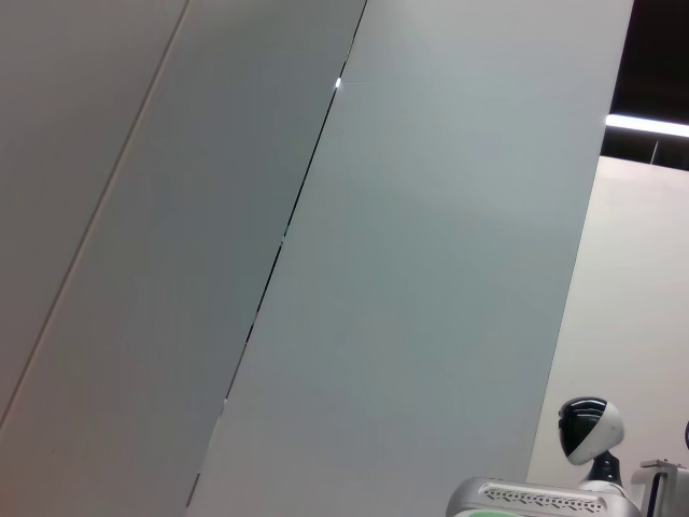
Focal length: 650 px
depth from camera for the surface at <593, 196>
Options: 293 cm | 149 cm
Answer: 293 cm
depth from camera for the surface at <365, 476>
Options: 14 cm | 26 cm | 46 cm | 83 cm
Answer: 83 cm
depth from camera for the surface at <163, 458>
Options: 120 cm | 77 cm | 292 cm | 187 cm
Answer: 77 cm
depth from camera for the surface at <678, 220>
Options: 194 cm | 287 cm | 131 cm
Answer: 287 cm
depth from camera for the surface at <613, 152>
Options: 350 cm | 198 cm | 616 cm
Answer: 350 cm
